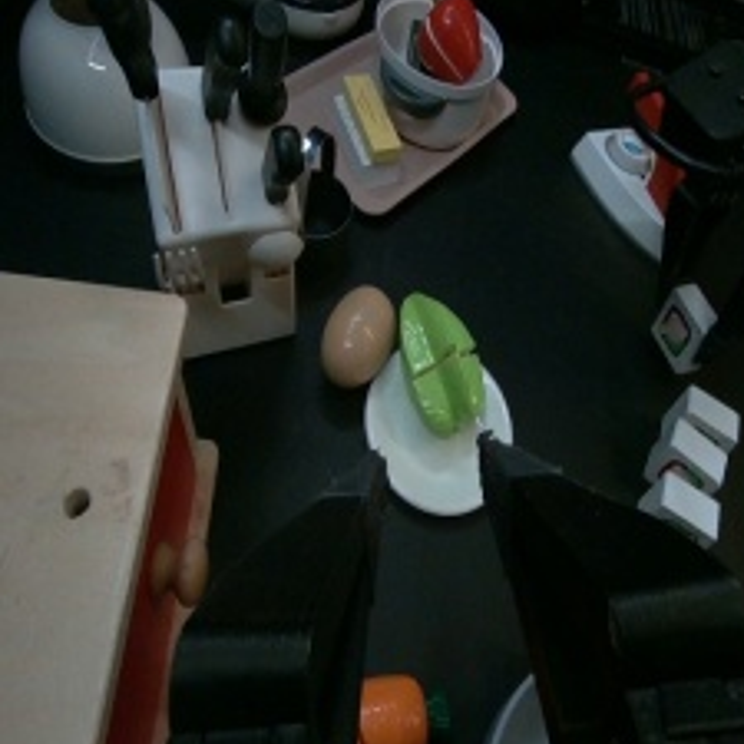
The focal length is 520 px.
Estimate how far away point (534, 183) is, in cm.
51.6
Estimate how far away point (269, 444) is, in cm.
34.6
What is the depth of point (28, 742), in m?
0.164
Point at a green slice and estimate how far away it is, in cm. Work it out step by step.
Location: (441, 375)
Endpoints: (403, 371), (474, 353)
Apparent size = √((474 − 403)² + (371 − 353)²) = 73 px
Physical size ≈ 5.0 cm
Depth = focal length × physical size ÷ apparent size = 520 × 5.0 ÷ 73 = 35.6 cm
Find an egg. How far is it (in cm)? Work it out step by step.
Location: (355, 335)
Endpoints: (327, 321), (389, 352)
Apparent size = √((389 − 327)² + (352 − 321)²) = 69 px
Physical size ≈ 4.6 cm
Depth = focal length × physical size ÷ apparent size = 520 × 4.6 ÷ 69 = 34.7 cm
